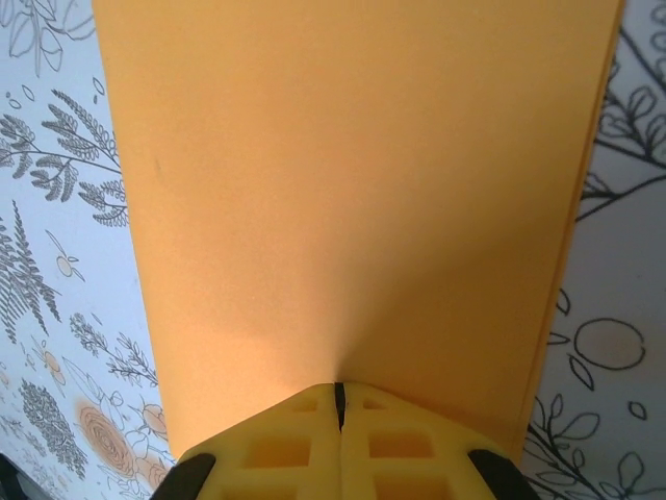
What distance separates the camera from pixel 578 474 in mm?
71

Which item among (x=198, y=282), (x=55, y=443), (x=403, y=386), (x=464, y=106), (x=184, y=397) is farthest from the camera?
(x=55, y=443)

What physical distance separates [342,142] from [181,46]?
4.1 centimetres

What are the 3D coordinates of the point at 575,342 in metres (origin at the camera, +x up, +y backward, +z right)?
(-0.015, -0.063, 0.038)

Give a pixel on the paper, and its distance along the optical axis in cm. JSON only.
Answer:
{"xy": [344, 186], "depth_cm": 7.3}

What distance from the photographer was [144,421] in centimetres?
15.4

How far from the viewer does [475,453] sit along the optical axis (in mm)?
62

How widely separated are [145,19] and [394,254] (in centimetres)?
7.1

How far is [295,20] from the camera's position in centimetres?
6.7

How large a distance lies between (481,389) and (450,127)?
0.046 meters

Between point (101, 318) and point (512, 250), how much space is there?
0.452 ft

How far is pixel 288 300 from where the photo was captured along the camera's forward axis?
8.9 cm

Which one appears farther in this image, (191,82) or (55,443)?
(55,443)

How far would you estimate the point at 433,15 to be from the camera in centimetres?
5.7

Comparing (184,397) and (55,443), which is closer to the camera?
(184,397)

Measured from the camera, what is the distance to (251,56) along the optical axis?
0.074 m

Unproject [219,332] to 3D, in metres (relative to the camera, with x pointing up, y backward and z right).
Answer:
(-0.022, -0.106, -0.031)

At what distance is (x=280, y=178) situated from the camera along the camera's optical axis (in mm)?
80
